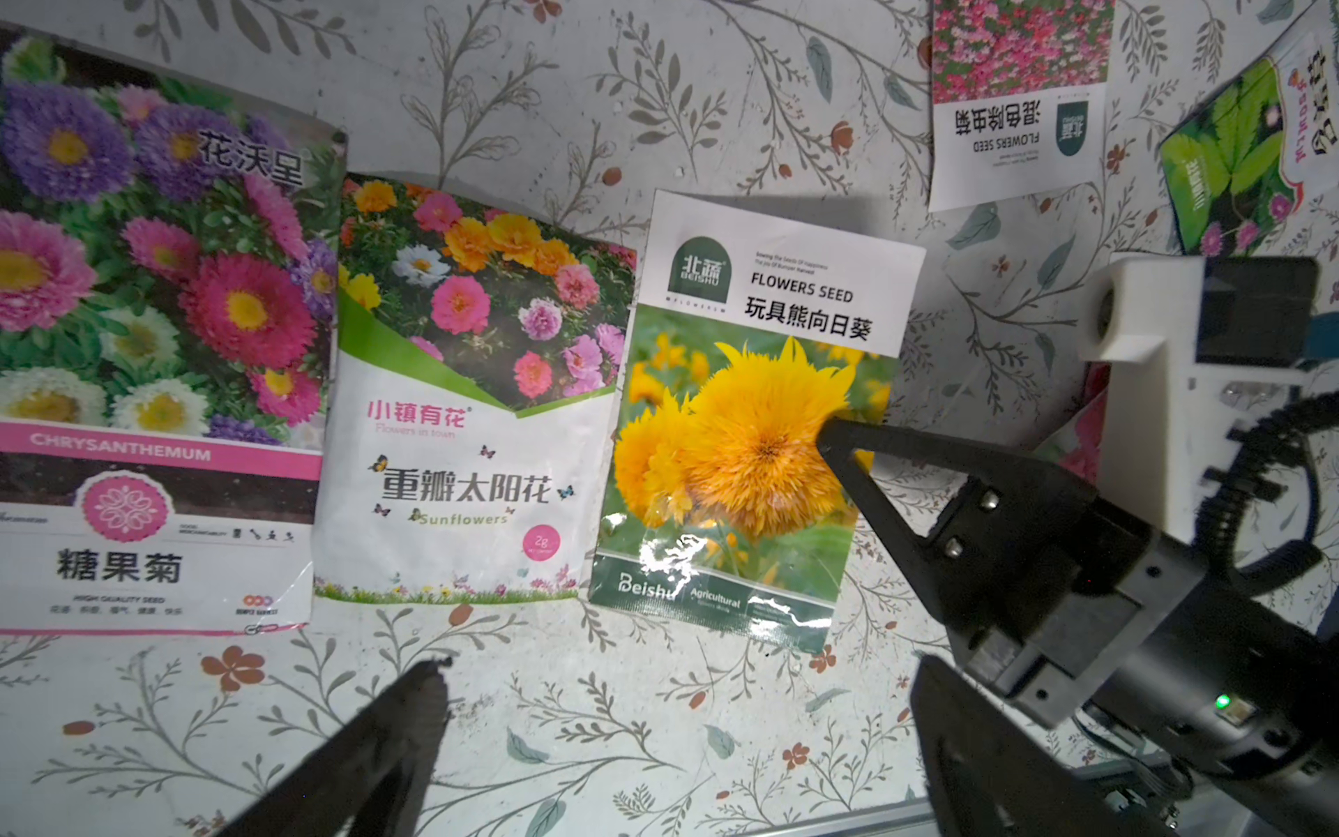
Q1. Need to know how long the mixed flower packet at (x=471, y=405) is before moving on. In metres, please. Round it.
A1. ~0.15 m

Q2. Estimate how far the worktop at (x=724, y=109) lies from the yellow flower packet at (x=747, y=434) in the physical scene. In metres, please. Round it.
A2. ~0.12 m

